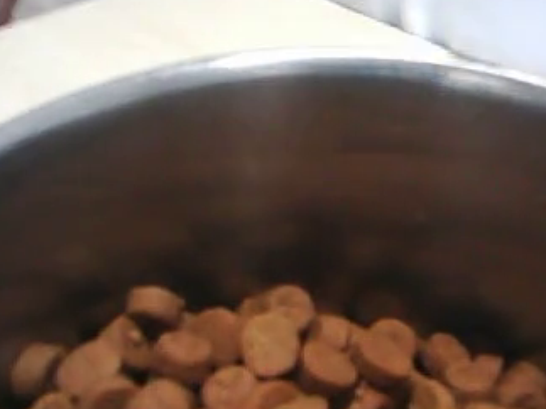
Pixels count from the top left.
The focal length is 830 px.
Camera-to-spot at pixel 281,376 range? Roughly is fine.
10 centimetres
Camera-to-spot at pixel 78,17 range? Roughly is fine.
74 centimetres
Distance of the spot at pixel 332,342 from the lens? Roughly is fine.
11 centimetres
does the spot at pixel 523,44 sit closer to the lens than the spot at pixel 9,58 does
yes
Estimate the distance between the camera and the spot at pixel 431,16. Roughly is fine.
61 centimetres
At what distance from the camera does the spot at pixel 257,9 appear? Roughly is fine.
73 centimetres
